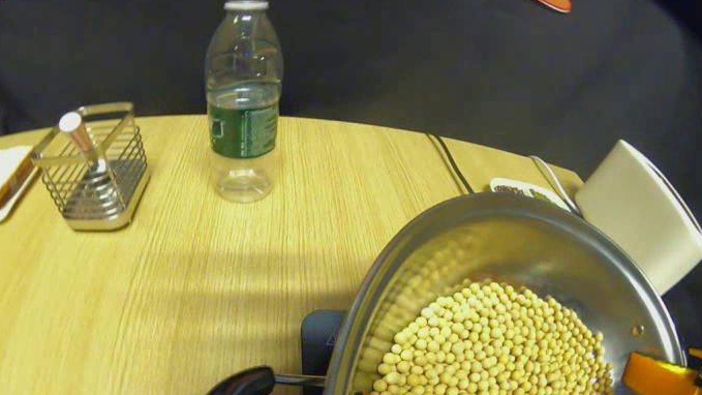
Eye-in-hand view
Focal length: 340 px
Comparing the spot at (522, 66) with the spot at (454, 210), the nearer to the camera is the spot at (454, 210).
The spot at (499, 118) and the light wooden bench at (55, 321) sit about 68.3 cm from each other.
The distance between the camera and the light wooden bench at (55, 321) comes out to 15.1 cm.
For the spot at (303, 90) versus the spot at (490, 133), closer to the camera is the spot at (303, 90).
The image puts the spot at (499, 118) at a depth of 55.0 cm.
